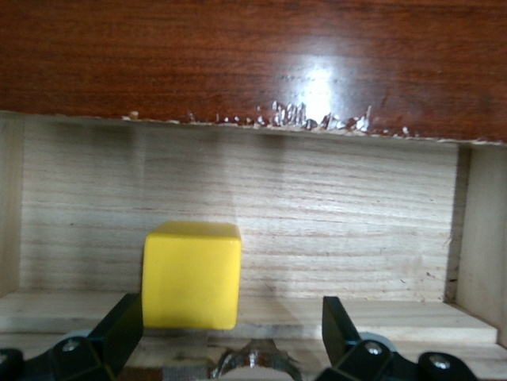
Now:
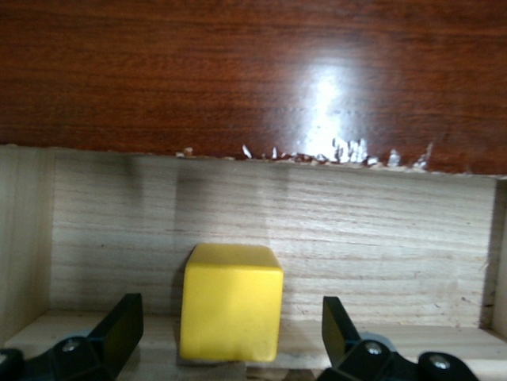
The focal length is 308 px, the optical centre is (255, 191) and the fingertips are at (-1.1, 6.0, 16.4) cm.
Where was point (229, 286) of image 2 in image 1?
[188, 256]
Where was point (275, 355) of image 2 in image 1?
[235, 323]
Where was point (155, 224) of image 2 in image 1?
[124, 202]
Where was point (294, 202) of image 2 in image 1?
[260, 180]
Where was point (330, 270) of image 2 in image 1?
[297, 247]
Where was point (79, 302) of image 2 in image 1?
[49, 280]
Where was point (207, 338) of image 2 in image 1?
[168, 308]
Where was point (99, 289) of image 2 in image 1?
[69, 267]
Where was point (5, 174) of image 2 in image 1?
out of view
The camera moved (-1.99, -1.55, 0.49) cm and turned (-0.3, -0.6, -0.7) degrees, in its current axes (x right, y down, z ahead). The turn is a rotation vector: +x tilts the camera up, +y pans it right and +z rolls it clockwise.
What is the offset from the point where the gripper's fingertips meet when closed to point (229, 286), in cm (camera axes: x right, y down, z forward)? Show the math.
Match in image 1: (188, 256)
Lens distortion: small
Without the rotation = (188, 256) rotated by (0.3, 0.6, 0.7) degrees = (191, 253)
Shift in x = 191 - 229 = -38 px
Pixels from centre = 191 - 255 = -64 px
Depth = (focal length · move right - pixels from centre · move ahead) / shift = (308 · (-1.99) - (-64) · 0.49) / (-38) = (-612.92 - (-31.36)) / (-38) = -581.56 / (-38) = 15.3 cm
Right of the camera = (x - centre x) · depth / focal length = (229 - 255) · 15.3 / 308 = -1.3 cm
Down from the camera = (y - centre y) · depth / focal length = (286 - 191) · 15.3 / 308 = 4.7 cm
Offset = (right, down, depth) - fingertips = (-1.3, 4.7, 15.3) - (-1.1, 6.0, 16.4) = (-0.2, -1.3, -1.1) cm
Is that point where the fingertips would close? maybe
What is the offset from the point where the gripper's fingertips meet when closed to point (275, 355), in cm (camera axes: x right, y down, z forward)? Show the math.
Match in image 1: (235, 323)
Lens distortion: small
Without the rotation = (235, 323) rotated by (0.3, 0.6, 0.7) degrees = (237, 321)
Shift in x = 237 - 275 = -38 px
Pixels from centre = 237 - 255 = -18 px
Depth = (focal length · move right - pixels from centre · move ahead) / shift = (308 · (-1.99) - (-18) · 0.49) / (-38) = (-612.92 - (-8.82)) / (-38) = -604.1 / (-38) = 15.9 cm
Right of the camera = (x - centre x) · depth / focal length = (275 - 255) · 15.9 / 308 = 1.0 cm
Down from the camera = (y - centre y) · depth / focal length = (355 - 191) · 15.9 / 308 = 8.5 cm
Offset = (right, down, depth) - fingertips = (1.0, 8.5, 15.9) - (-1.1, 6.0, 16.4) = (2.1, 2.5, -0.5) cm
Is that point where the fingertips would close? no
